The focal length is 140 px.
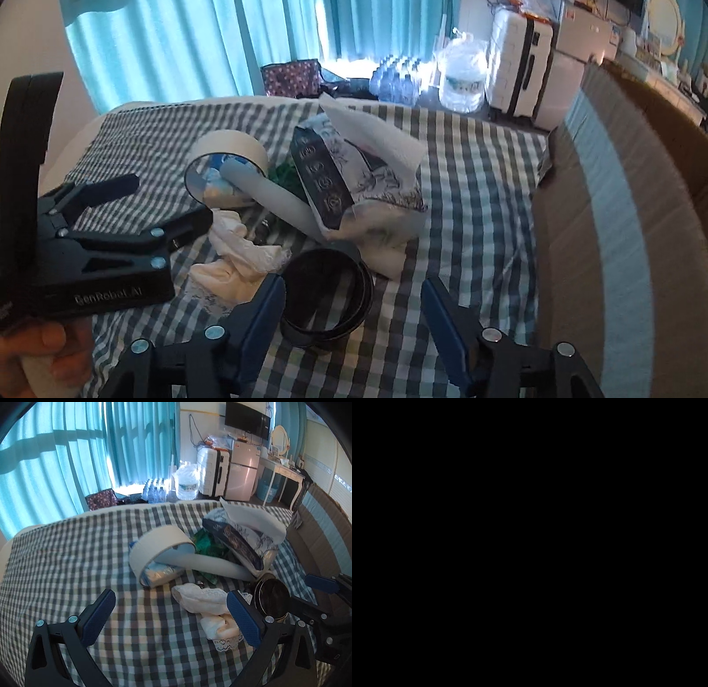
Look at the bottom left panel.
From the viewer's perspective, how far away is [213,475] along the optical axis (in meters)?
1.26

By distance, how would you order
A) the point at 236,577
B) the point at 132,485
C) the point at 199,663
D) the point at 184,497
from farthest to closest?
1. the point at 132,485
2. the point at 184,497
3. the point at 236,577
4. the point at 199,663

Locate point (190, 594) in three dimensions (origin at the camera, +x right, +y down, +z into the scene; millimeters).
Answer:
(20, 44, 135)

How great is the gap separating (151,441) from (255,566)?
1853mm

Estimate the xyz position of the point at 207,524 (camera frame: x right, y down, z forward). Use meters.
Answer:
(0.050, -0.039, 0.179)

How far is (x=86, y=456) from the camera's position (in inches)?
35.55

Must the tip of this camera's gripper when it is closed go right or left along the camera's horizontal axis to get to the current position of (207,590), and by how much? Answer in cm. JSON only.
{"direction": "right", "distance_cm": 3.8}

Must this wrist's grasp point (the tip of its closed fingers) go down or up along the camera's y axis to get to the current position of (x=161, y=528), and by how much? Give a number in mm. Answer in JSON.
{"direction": "up", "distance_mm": 62}

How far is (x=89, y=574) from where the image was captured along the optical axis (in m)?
0.19

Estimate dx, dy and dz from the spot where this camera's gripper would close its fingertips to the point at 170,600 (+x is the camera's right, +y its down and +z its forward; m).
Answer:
(-0.001, 0.028, 0.039)

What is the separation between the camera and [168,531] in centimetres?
14.8

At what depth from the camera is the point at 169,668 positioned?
0.11 metres

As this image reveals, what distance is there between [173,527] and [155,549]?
3.8cm

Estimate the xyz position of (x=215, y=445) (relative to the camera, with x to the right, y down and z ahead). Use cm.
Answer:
(46.6, -111.7, 103.2)

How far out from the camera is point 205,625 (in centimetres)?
12.3

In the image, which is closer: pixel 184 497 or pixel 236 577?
pixel 236 577

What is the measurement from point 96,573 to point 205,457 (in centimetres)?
150.2

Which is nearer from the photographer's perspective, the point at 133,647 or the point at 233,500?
the point at 133,647

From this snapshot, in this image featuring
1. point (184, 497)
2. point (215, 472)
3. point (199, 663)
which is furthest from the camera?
point (184, 497)

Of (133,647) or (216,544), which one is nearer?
(133,647)

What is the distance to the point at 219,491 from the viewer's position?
55.97 inches

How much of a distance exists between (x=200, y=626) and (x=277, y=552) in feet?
0.52

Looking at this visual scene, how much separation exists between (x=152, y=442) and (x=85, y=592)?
1.84m

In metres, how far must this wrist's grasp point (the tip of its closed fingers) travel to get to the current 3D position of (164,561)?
0.05

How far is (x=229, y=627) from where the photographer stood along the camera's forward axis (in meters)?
0.11

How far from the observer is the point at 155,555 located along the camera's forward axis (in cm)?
13.1

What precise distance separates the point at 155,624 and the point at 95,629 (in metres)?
0.10
